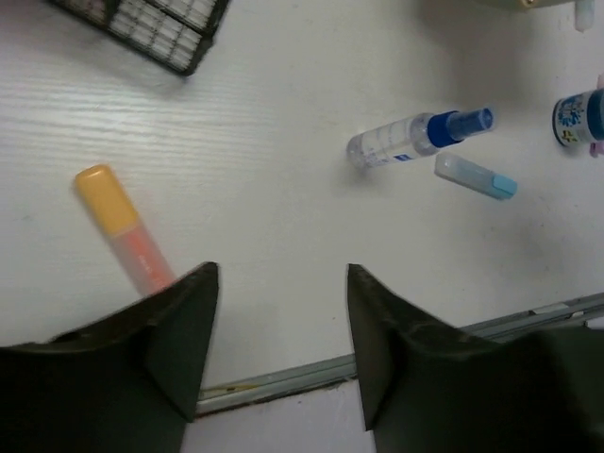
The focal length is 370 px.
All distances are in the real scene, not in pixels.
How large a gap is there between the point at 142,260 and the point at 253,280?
0.287 feet

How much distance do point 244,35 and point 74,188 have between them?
6.70 inches

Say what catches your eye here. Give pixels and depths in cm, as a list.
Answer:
- blue cap (504, 188): 41.1 cm
- orange cap (121, 226): 23.8 cm

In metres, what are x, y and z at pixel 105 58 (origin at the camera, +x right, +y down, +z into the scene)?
(-0.127, -0.115, 0.245)

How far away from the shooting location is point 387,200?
356 millimetres

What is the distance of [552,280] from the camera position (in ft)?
1.597

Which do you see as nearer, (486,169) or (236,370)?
(236,370)

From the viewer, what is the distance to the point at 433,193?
38.3cm

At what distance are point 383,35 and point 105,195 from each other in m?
0.286

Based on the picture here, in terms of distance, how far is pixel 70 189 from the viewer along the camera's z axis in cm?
23.8

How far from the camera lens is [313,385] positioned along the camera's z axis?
1.061 feet

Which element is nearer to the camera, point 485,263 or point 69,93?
point 69,93

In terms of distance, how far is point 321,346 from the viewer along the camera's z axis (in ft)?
1.074

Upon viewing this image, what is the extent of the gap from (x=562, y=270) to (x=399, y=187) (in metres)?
0.308

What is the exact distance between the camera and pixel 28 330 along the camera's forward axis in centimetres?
23.0

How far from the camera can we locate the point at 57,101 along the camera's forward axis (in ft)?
0.766

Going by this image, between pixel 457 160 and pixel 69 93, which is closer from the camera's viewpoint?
pixel 69 93

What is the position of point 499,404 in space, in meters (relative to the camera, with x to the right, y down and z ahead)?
(0.016, 0.014, 0.029)
